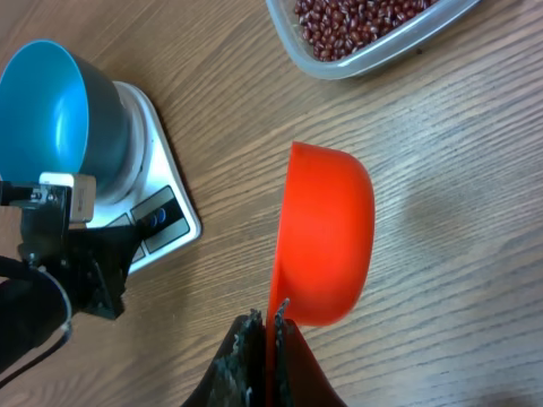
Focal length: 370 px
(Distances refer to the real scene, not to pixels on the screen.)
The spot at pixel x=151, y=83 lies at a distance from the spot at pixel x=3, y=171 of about 0.186 metres.
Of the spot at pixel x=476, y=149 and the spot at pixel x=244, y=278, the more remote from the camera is the spot at pixel x=244, y=278.
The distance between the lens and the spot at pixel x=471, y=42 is 0.273 metres.
